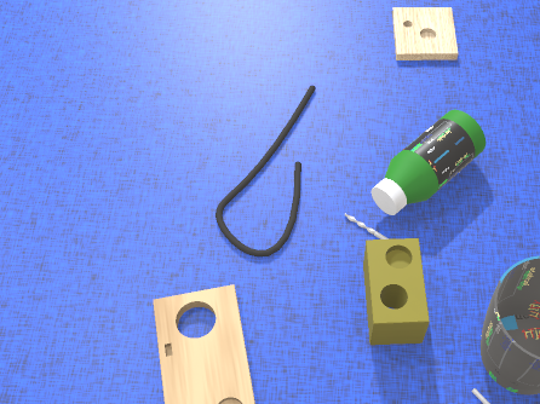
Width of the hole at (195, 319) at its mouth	3.2 cm
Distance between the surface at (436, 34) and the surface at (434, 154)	18.3 cm
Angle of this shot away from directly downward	32°
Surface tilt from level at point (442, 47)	3°
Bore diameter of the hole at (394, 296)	2.1 cm
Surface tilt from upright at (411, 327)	2°
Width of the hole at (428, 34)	1.7 cm
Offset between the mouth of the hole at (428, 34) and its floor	0.6 cm
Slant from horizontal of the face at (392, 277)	1°
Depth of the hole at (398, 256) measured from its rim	0.8 cm
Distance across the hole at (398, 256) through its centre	2.1 cm
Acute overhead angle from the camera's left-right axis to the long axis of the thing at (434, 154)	42°
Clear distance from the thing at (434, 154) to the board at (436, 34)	9.4 cm
